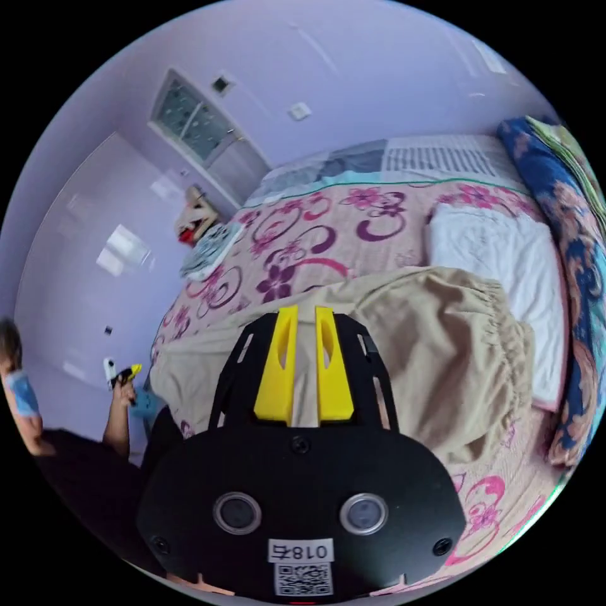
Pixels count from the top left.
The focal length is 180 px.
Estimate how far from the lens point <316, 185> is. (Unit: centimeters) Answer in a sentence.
Looking through the camera, point <316, 185> is about 64.1 centimeters away.
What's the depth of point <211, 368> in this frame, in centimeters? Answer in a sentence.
In camera coordinates, point <211, 368> has a depth of 41.5 centimeters.
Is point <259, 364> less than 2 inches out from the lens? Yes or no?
no
